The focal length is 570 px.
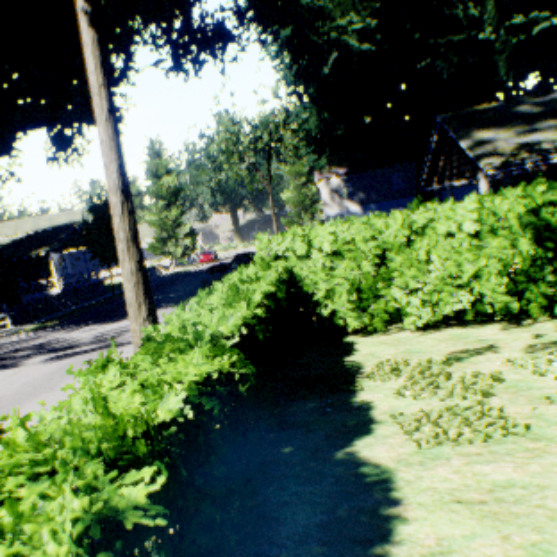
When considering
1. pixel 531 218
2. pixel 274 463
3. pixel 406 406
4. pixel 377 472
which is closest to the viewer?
pixel 377 472

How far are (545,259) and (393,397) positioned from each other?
5714 millimetres

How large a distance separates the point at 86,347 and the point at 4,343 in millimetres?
7704

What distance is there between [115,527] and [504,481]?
5.16 metres

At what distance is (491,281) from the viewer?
1384cm

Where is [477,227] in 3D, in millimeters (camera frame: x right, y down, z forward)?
(4298, -987, 13604)

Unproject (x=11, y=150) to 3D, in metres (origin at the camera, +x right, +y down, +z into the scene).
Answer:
(-14.61, -6.78, 30.83)

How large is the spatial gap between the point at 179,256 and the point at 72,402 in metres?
67.3

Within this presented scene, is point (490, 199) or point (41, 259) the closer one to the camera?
point (490, 199)

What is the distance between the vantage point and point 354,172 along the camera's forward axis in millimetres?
61997

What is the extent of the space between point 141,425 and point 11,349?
2281 cm

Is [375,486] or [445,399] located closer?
[375,486]

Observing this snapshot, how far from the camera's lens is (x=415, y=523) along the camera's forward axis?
5733mm

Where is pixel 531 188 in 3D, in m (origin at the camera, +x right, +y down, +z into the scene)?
(5.57, -1.87, 14.14)

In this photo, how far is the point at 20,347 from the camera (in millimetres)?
23677

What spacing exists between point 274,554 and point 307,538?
0.43m

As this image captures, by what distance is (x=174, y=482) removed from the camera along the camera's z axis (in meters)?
4.11

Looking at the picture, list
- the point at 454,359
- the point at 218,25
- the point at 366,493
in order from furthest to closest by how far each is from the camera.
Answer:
the point at 218,25 → the point at 454,359 → the point at 366,493

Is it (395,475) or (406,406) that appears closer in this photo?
(395,475)

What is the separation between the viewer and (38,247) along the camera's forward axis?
5201 centimetres

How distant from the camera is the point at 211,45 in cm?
3787

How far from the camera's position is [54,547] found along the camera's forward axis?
1882 mm

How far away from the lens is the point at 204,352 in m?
5.00
